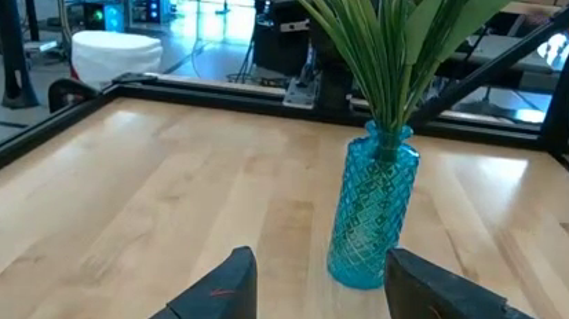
- How far left or right should I steer the arm to line up with the teal vase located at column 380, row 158? No need to be exact. Use a full sentence.
- In the left-right direction, the teal vase is displaced from the claw by 6 centimeters to the right.
- How far does the hand have to reach forward to get level with the teal vase? No need to be exact. Use a full sentence.
- The remaining forward travel before the fingers are even with the teal vase is 22 centimeters.
